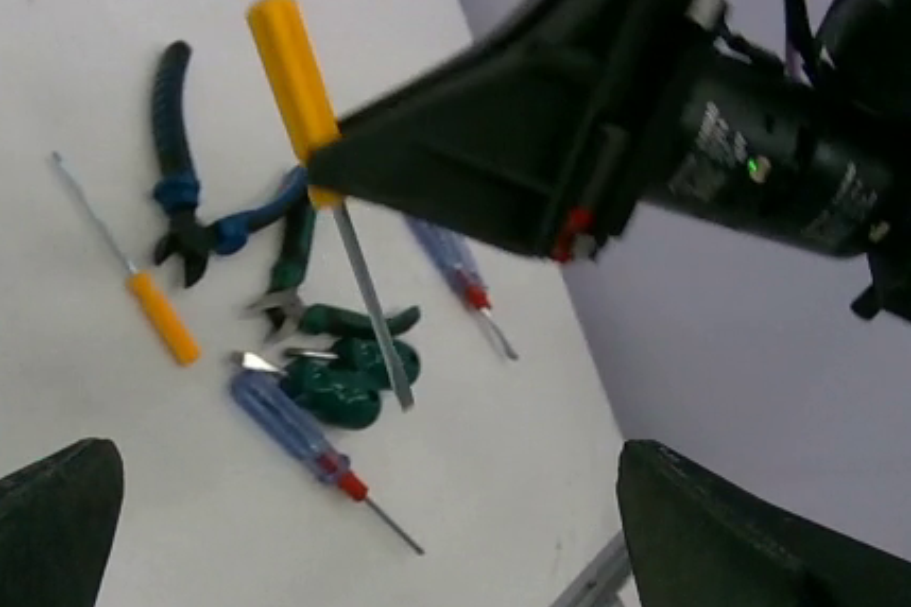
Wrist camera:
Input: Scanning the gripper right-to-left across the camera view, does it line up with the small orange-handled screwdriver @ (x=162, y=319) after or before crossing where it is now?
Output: after
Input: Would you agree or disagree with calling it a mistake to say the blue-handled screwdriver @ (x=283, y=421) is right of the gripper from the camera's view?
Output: agree
